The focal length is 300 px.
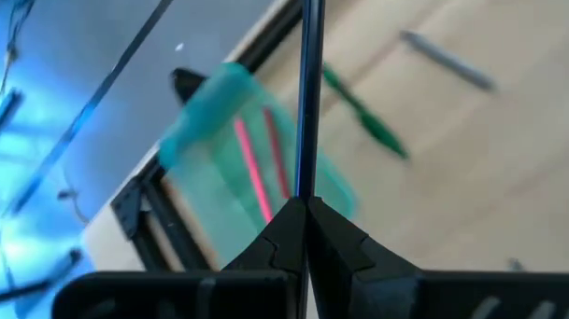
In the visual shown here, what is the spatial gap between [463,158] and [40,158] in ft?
8.618

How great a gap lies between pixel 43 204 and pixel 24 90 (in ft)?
3.029

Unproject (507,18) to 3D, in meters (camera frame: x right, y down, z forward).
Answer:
(0.184, -0.117, 0.249)

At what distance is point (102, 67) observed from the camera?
6.138 feet

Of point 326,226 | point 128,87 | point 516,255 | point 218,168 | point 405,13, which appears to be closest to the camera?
point 326,226

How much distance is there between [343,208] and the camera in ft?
0.964

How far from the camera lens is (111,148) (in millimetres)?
1778

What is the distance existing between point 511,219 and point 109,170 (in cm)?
195.2

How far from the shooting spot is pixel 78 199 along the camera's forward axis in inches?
74.08

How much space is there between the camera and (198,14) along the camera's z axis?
5.088 feet

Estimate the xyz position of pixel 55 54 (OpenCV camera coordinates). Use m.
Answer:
(-1.626, -0.746, 2.111)

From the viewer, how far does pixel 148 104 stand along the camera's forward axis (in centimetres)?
167.0

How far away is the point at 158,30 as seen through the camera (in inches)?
65.83

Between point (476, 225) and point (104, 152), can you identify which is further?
point (104, 152)

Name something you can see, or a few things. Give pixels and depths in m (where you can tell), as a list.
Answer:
- translucent green bin (205,130): 0.357 m
- thin dark pencil (306,83)
- stick (306,167): 0.103 m

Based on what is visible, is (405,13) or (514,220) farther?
(405,13)

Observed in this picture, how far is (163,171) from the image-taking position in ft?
1.280

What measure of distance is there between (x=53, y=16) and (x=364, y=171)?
108.47 inches
